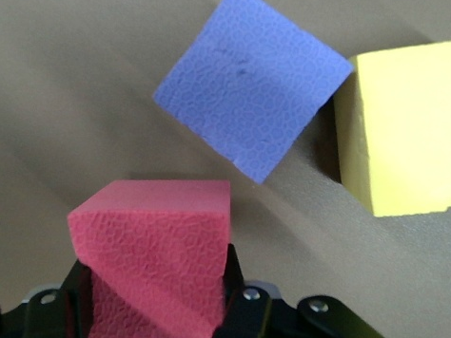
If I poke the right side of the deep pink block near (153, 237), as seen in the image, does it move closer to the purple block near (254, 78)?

no

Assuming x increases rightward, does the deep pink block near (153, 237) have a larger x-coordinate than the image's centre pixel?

no

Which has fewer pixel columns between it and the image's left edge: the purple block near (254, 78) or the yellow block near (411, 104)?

the purple block

